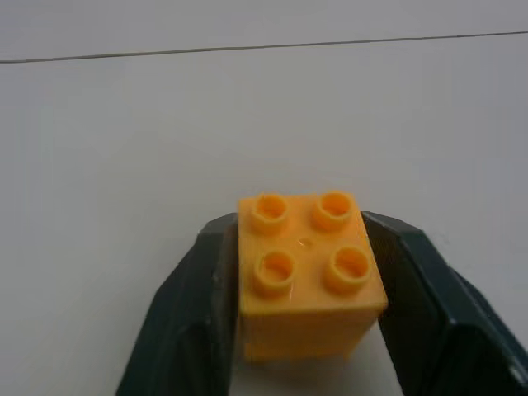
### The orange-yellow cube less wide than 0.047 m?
Yep

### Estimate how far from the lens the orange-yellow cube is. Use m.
~0.071 m

